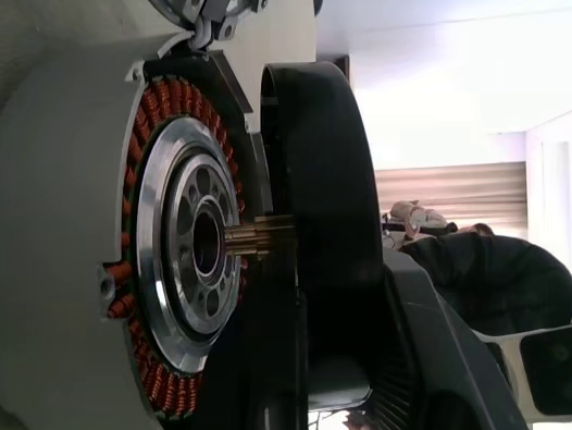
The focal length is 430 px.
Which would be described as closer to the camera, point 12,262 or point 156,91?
point 12,262

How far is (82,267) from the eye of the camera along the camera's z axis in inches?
3.18

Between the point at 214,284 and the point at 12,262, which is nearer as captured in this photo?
the point at 12,262

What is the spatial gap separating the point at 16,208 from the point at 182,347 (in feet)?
0.17

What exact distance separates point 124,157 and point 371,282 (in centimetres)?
5.2

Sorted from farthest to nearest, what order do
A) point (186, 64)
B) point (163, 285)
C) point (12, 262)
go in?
point (186, 64), point (163, 285), point (12, 262)

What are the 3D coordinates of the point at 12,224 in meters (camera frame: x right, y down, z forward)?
(-0.052, 0.002, 0.082)

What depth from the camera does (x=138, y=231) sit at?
94mm

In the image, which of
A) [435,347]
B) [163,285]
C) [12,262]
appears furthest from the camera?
[163,285]

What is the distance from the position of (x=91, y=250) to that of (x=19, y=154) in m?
0.03

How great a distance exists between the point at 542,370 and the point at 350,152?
8.16 inches

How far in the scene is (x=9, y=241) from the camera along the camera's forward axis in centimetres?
8.2

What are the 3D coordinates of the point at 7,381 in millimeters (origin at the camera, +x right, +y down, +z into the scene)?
(-58, 35, 89)

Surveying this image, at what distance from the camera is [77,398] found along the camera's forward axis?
88 mm

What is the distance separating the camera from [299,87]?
8.2 centimetres

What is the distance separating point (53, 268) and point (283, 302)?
0.04 m

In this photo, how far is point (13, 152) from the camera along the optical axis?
86 mm

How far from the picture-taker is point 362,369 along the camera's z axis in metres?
0.08

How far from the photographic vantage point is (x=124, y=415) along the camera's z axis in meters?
0.09

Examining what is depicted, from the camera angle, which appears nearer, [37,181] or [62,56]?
[37,181]

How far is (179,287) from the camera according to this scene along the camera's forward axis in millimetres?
108

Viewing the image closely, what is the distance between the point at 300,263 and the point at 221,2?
0.271 ft

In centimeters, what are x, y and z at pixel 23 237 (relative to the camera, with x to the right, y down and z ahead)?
(-5.0, 0.4, 8.1)
